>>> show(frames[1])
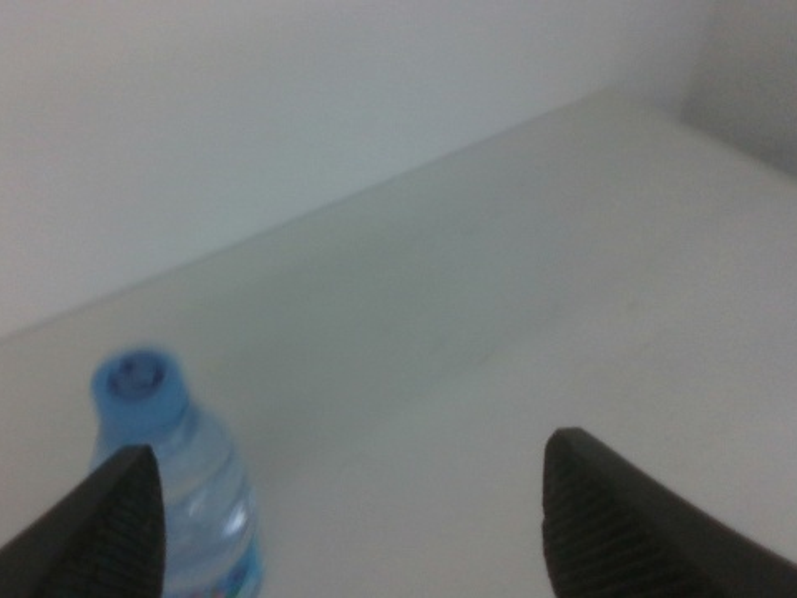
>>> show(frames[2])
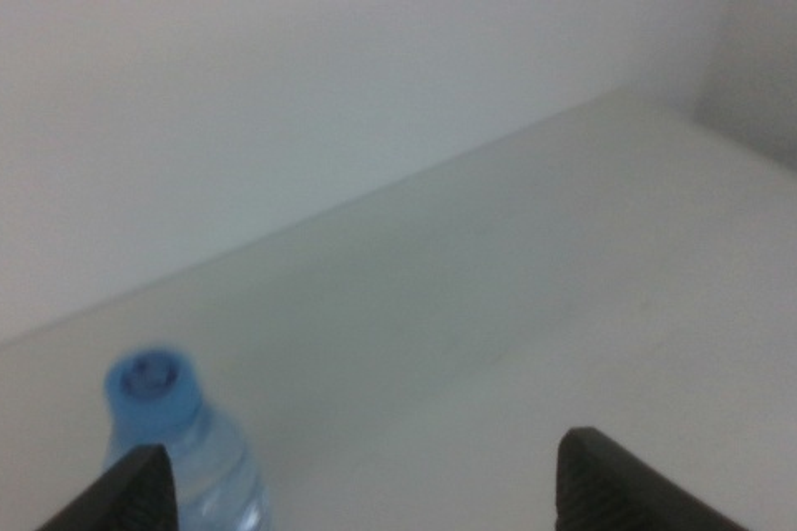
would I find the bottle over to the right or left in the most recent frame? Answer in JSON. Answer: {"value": "left"}
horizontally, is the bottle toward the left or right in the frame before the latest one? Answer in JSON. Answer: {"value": "left"}
